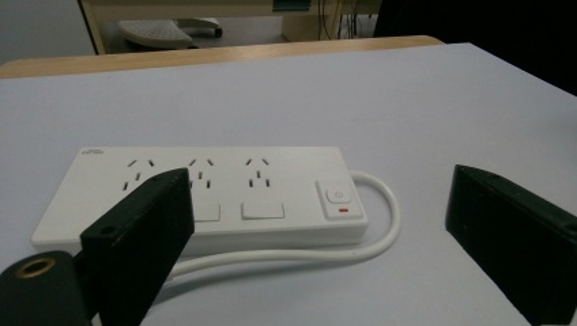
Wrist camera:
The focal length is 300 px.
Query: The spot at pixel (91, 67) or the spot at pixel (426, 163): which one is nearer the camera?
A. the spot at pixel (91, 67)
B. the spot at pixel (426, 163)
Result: B
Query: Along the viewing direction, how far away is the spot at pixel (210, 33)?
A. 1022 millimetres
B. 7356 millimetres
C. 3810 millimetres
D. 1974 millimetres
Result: D
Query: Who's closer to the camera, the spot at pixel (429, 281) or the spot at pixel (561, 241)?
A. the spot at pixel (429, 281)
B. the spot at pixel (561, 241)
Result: B
